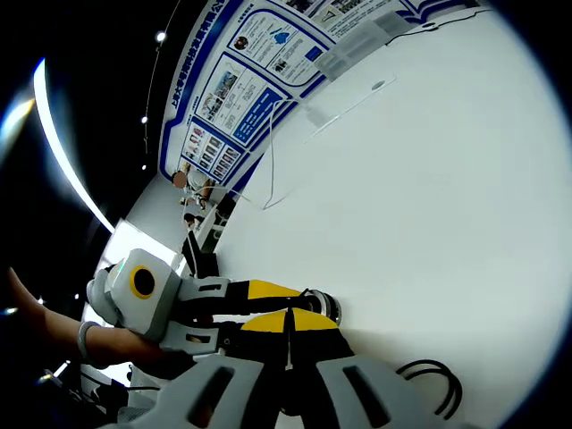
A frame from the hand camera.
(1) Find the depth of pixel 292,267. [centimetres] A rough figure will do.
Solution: 22 centimetres
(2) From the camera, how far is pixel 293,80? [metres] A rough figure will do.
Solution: 1.71 metres
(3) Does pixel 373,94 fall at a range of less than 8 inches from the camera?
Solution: No
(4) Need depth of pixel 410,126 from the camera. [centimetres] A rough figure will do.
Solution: 17 centimetres
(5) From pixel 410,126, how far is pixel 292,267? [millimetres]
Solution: 224 millimetres
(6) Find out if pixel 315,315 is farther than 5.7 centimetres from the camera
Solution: Yes
